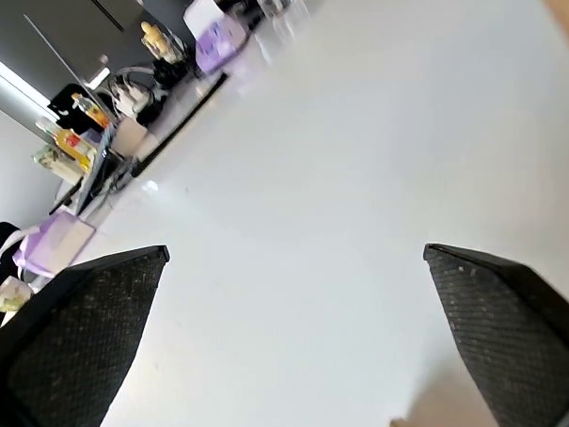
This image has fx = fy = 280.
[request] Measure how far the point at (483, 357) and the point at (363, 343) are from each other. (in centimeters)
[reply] About 7.0 cm.
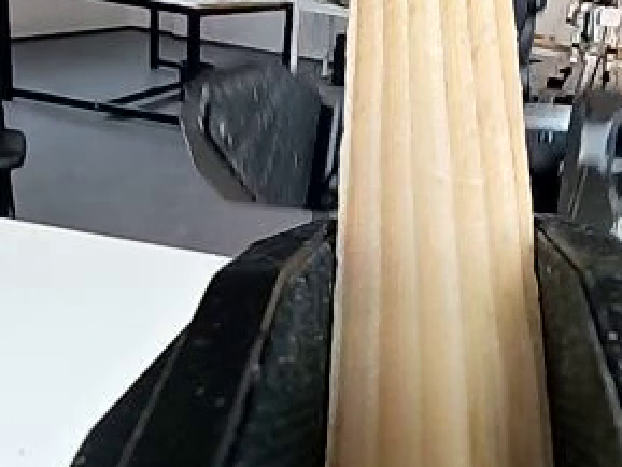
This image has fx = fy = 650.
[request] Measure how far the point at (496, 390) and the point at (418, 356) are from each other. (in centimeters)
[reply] About 1.1 cm.
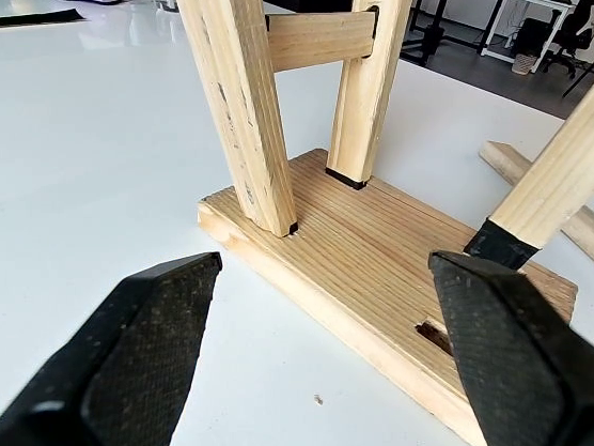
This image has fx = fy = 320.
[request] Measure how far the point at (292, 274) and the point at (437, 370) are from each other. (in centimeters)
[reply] About 9.5 cm.
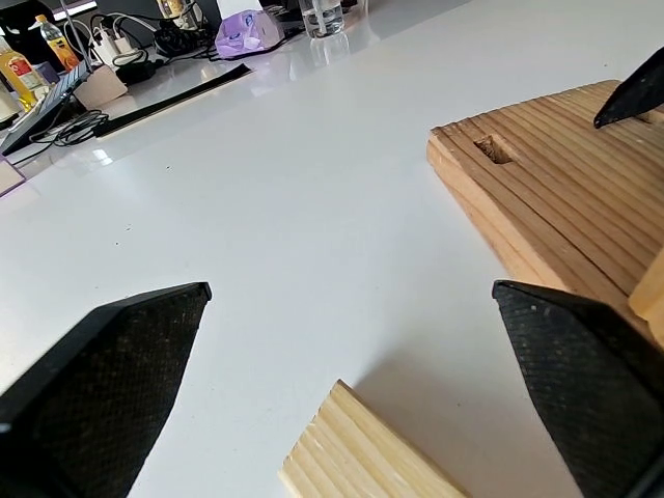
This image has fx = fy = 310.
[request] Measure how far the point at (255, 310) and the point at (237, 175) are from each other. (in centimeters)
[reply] About 17.8 cm.
